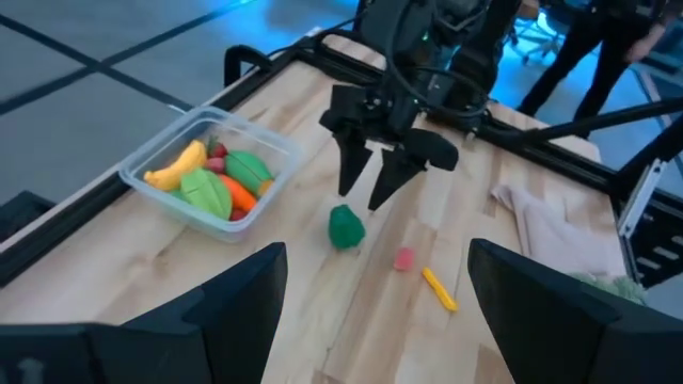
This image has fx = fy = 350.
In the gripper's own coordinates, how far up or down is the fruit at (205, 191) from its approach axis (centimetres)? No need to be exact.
down 8

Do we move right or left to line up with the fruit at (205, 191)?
left

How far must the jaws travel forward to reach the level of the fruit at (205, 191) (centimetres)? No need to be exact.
28

